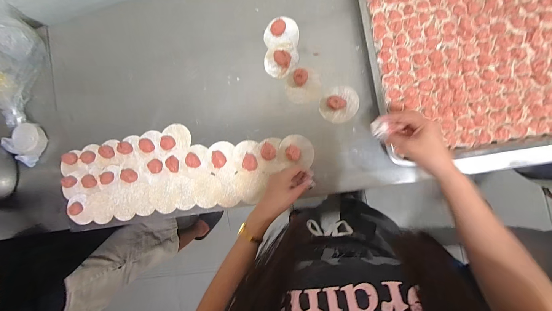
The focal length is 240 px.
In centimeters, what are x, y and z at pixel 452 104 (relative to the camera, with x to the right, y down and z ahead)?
(34.7, -10.1, 47.1)

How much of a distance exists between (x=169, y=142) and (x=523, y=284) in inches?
27.23

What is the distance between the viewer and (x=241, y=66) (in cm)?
58.5

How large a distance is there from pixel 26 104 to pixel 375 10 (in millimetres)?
957

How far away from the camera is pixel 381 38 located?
0.499 metres

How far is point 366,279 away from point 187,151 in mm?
511

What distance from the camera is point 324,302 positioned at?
0.218 meters

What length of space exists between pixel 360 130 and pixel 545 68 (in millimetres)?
341

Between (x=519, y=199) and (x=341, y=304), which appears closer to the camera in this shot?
(x=341, y=304)

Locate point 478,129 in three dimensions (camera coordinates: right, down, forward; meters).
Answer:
(0.389, -0.049, 0.459)

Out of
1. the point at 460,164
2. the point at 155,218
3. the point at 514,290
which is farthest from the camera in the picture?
the point at 155,218

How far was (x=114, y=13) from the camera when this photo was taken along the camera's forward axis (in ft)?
2.087

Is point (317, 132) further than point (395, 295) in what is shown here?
Yes

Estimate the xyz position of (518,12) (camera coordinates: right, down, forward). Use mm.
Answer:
(460, -272, 454)

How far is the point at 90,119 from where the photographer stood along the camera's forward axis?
678 millimetres

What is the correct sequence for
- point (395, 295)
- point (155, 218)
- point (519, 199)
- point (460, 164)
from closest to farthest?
point (395, 295)
point (460, 164)
point (155, 218)
point (519, 199)

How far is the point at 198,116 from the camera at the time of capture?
0.605 m

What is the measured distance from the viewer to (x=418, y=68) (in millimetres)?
486

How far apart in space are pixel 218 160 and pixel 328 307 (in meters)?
0.430

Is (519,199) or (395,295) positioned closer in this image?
(395,295)

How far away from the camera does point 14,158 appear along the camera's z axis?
26.59 inches

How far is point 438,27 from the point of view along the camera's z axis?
480 millimetres

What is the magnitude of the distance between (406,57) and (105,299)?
1138mm
